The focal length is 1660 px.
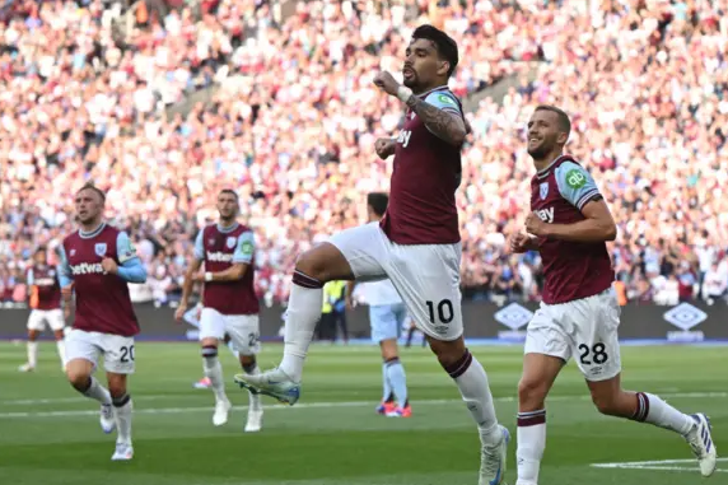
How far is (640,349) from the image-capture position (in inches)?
1483

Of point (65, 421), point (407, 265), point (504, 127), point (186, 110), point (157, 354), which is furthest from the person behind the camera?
point (186, 110)

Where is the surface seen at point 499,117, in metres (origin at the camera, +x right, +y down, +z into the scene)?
(3.69, -3.39, 45.09)

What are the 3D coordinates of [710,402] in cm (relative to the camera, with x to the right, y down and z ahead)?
(446, 206, 2130)

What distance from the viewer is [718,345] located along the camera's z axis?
38695mm

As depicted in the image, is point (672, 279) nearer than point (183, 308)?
No

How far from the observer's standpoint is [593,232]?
10199mm

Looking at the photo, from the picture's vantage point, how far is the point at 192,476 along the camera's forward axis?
42.6ft

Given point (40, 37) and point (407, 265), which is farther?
point (40, 37)

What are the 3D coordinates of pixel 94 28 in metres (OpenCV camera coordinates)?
(-9.29, -7.38, 57.17)

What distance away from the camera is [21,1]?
5927cm

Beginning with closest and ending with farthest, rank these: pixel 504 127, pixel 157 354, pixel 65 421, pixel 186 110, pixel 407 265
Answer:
pixel 407 265, pixel 65 421, pixel 157 354, pixel 504 127, pixel 186 110

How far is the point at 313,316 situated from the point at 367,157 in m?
36.2

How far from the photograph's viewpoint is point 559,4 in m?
47.1

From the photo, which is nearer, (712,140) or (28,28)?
(712,140)

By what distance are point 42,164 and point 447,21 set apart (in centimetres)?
1360

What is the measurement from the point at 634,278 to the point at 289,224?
10.3 meters

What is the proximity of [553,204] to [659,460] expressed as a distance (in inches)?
163

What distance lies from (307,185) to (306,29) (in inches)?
295

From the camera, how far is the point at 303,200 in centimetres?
4657

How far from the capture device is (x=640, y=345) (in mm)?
39535

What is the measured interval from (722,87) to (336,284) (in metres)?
10.8

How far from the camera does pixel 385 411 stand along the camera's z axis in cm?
1976
